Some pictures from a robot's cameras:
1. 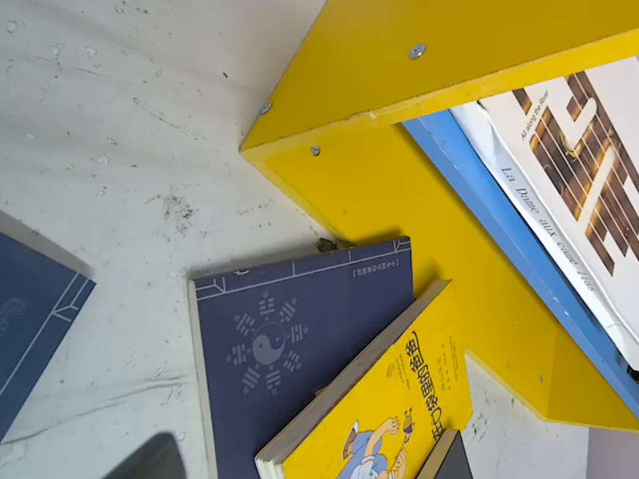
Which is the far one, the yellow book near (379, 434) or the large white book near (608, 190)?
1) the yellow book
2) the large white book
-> 1
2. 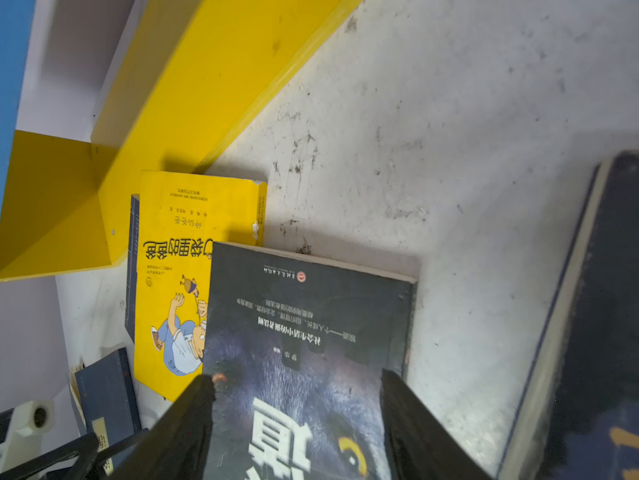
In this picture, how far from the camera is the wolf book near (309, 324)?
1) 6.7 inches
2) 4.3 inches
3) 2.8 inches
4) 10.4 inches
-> 1
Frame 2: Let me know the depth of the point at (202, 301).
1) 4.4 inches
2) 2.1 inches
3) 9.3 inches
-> 3
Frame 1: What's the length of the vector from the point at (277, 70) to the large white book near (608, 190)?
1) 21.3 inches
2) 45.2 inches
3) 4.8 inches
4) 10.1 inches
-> 4
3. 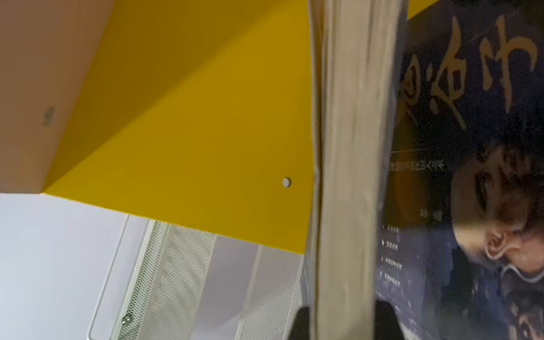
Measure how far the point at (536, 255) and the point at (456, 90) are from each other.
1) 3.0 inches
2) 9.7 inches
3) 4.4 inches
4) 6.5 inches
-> 1
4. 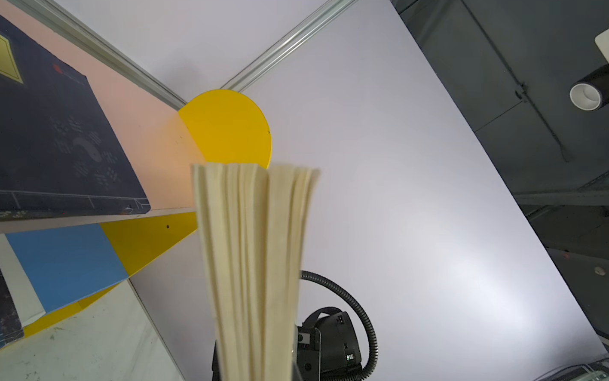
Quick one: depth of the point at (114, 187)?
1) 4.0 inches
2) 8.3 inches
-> 2
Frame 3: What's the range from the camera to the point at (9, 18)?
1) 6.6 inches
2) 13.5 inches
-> 1
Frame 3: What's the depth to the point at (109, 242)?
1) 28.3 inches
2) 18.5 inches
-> 1
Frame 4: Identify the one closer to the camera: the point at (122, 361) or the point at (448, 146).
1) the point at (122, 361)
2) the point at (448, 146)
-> 1
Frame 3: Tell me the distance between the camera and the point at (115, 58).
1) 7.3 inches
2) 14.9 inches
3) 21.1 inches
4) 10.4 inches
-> 4
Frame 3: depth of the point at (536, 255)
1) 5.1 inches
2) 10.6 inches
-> 1
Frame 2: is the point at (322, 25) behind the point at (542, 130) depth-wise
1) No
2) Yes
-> 2
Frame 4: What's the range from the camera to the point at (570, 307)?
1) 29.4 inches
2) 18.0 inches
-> 1
